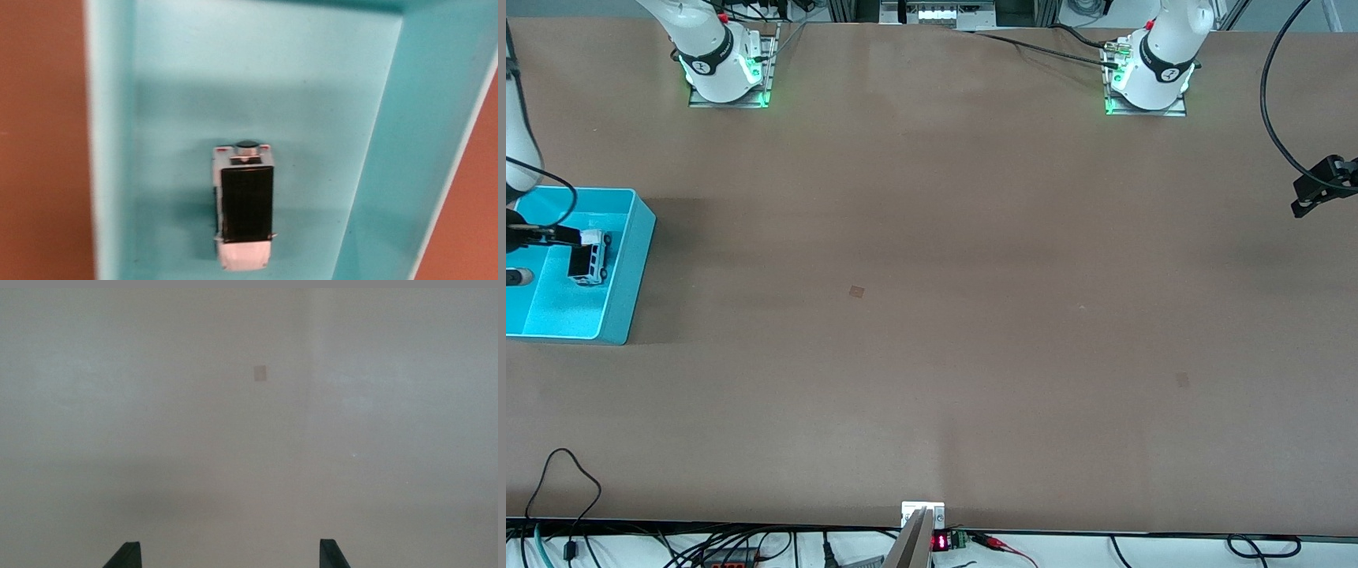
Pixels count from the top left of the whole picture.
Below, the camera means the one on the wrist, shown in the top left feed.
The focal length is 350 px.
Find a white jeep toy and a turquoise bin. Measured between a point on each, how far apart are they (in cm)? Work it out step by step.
White jeep toy: at (245, 204), depth ≈ 28.8 cm
Turquoise bin: at (114, 191), depth ≈ 26.6 cm
Difference in the image plane ≈ 10.2 cm
Depth difference = 28.8 - 26.6 = 2.2 cm
Distance = sqrt(difference in the image plane^2 + depth difference^2) = sqrt(10.2^2 + 2.2^2) = 10.4 cm
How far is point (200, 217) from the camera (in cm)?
35.0
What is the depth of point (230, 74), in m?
0.30
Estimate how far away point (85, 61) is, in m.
0.29
